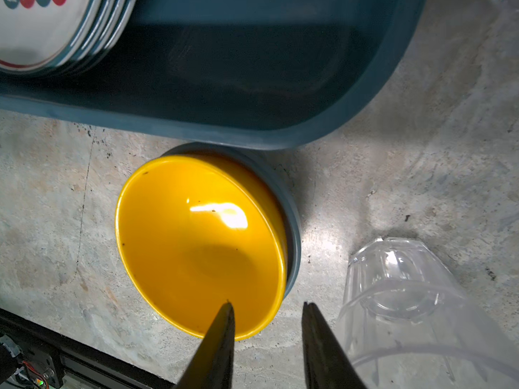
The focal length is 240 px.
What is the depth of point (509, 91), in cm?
12.6
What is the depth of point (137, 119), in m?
0.111
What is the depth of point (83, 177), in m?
0.239
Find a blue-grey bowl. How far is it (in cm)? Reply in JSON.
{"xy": [292, 227], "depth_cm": 13.8}
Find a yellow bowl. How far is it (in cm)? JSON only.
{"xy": [201, 242], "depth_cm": 17.0}
